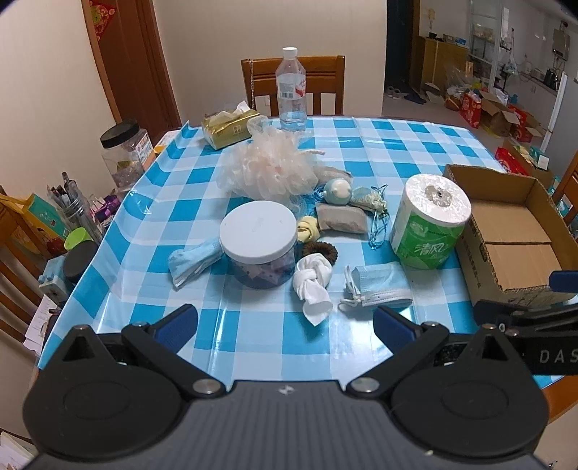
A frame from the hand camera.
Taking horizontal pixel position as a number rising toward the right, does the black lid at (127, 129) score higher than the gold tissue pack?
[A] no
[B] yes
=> A
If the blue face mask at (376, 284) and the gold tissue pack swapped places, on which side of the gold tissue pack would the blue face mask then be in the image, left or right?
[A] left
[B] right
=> A
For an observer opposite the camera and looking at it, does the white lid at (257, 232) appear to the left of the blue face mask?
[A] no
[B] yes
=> A
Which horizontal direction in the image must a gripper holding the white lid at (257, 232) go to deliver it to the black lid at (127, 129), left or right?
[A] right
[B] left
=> B
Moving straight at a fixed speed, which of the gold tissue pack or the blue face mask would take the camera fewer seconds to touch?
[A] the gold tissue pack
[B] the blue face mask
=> B
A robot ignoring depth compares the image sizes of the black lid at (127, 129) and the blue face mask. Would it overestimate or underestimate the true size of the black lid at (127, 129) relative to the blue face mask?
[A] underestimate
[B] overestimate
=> A
